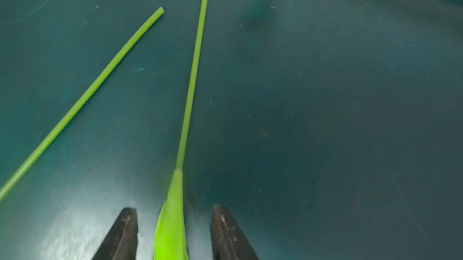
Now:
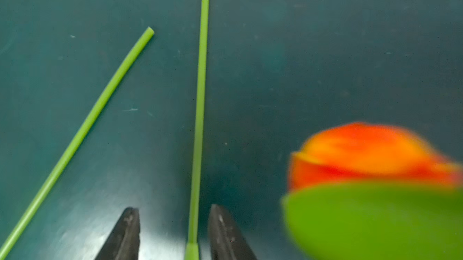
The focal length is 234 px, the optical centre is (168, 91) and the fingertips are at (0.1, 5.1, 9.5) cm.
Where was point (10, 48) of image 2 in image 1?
[41, 8]
